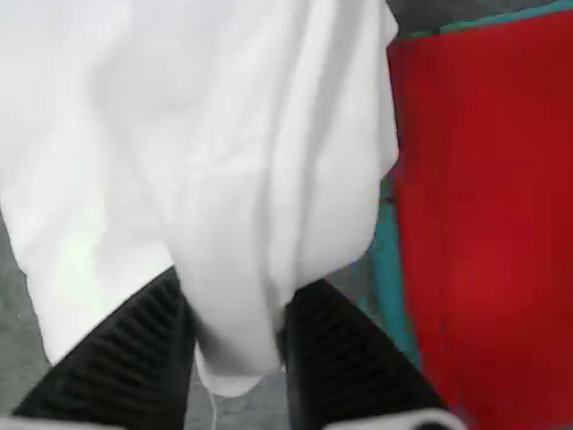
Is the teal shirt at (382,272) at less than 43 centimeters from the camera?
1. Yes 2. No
1
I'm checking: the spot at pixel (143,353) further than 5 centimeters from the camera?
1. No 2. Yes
2
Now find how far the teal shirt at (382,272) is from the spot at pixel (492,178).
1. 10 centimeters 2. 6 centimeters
2
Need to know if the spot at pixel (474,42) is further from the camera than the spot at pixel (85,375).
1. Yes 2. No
1
